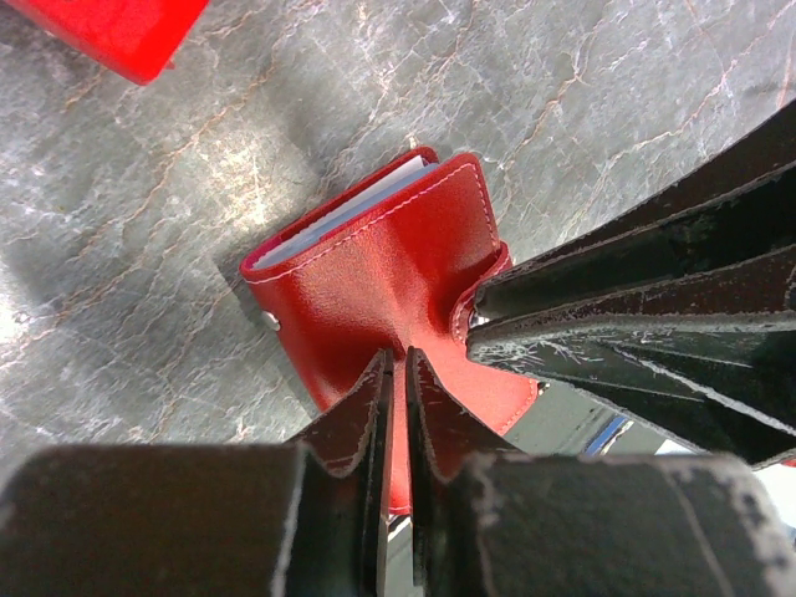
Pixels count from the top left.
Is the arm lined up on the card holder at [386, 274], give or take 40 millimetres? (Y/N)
Y
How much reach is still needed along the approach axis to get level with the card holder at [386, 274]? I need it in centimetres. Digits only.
1.5
